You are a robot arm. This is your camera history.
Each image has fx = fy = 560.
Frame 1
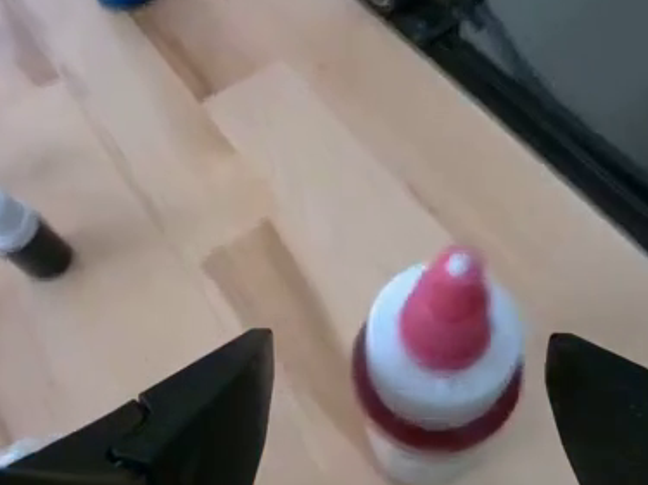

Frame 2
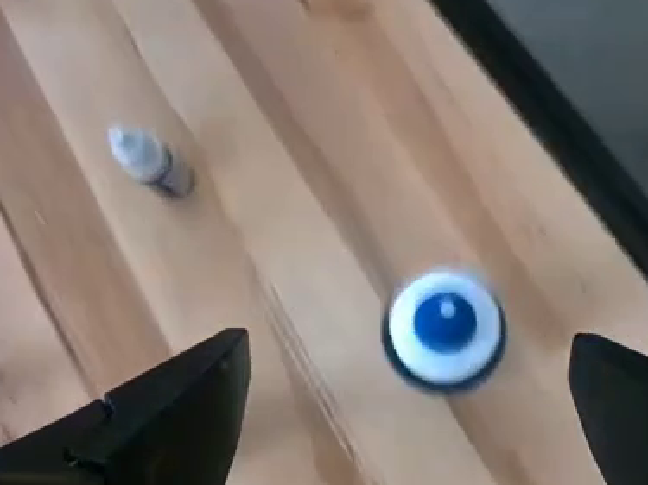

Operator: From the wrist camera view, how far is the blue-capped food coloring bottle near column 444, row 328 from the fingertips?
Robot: 0.023 metres
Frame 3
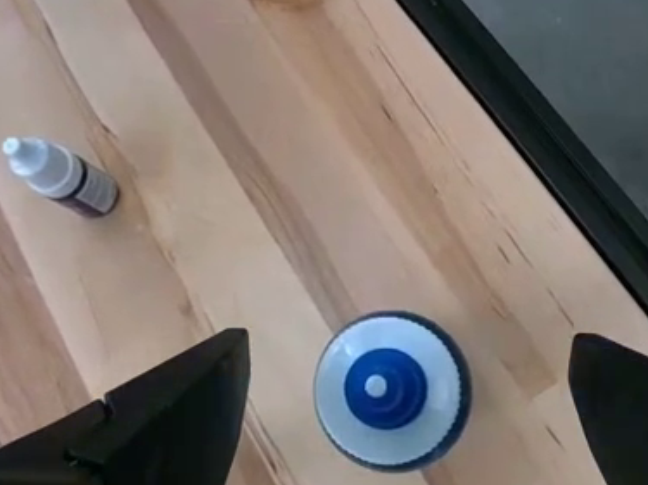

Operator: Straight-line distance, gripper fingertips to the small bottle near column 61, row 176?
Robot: 0.153 metres
